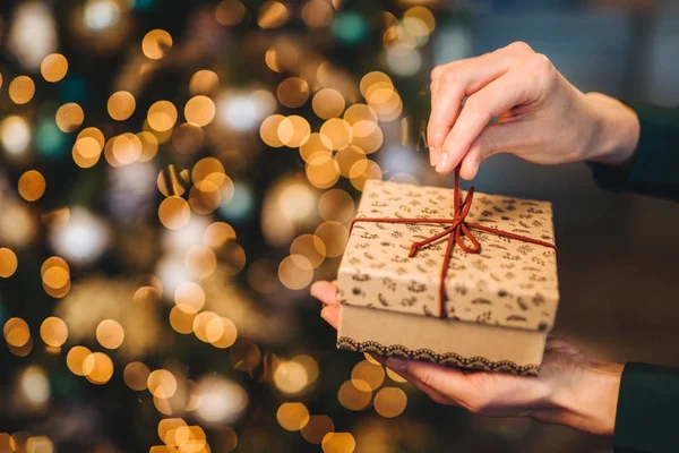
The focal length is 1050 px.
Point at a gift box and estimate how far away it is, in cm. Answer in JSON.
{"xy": [448, 276], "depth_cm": 59.3}
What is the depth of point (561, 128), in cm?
69.7
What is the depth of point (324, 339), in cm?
84.3
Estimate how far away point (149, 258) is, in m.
0.817
